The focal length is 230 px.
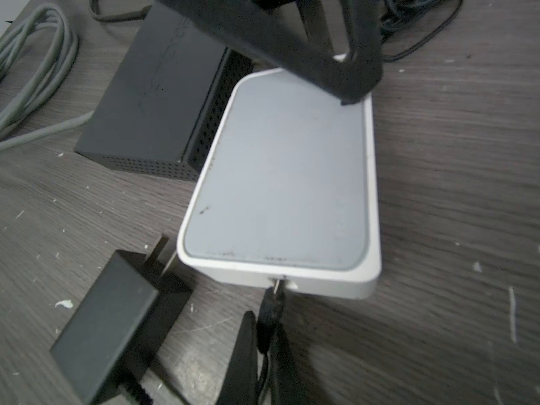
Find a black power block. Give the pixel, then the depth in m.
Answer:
[119, 316], 0.100 m

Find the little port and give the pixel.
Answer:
[278,279]

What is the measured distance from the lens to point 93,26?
29.3 cm

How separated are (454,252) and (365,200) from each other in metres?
0.04

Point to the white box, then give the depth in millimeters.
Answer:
(280, 168), 95 millimeters

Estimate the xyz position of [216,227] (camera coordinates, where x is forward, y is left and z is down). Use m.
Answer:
(0.091, 0.021, 0.009)

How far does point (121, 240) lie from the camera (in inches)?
5.89

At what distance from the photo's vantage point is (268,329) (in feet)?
0.27

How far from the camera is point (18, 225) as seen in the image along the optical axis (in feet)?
0.64

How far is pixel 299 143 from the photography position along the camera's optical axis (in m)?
0.10

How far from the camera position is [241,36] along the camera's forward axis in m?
0.07

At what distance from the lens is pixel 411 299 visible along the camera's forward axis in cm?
8.6

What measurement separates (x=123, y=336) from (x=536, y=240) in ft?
0.54

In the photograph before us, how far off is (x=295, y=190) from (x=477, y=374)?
84 millimetres

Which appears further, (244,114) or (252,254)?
(244,114)

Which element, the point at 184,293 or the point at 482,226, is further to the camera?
the point at 184,293

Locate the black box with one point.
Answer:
[160, 95]

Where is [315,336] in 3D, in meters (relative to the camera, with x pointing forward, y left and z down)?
(0.093, -0.019, 0.052)

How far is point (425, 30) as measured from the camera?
4.99 inches

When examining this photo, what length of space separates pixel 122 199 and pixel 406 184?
0.18 m

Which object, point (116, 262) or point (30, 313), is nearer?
point (116, 262)
